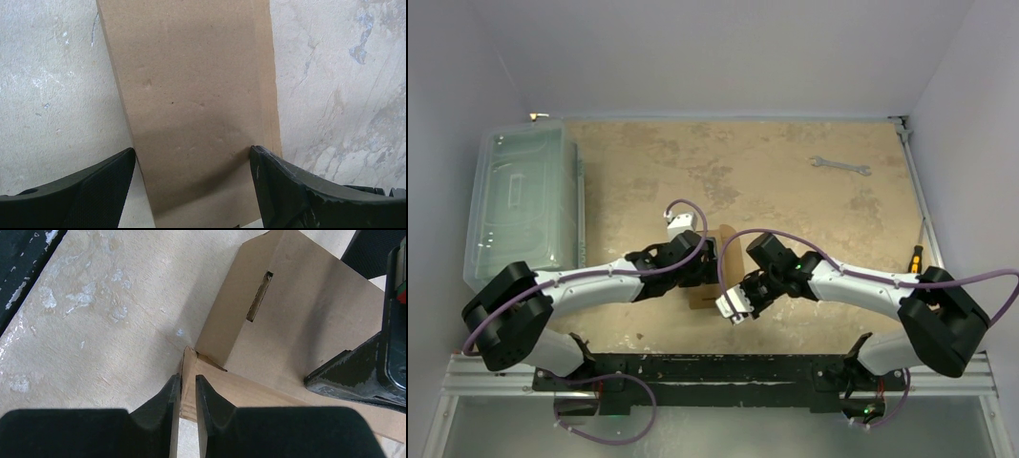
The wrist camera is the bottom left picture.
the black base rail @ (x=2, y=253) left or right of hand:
left
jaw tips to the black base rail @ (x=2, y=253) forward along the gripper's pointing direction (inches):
1.7
